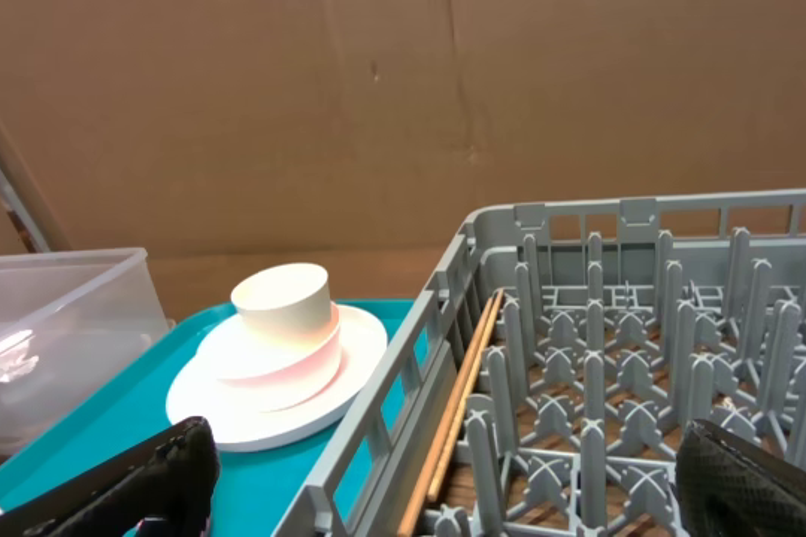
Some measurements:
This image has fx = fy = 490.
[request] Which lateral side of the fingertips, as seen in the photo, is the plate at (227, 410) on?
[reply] left
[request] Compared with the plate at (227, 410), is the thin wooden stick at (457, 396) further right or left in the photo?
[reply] right
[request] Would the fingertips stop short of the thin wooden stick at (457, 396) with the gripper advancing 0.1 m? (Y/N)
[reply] Y
